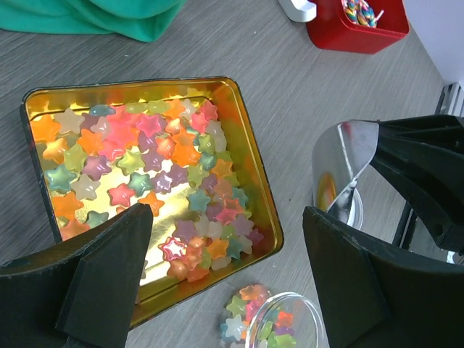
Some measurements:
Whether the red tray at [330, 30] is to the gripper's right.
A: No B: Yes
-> B
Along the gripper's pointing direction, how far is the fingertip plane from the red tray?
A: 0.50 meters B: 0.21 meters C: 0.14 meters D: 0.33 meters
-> D
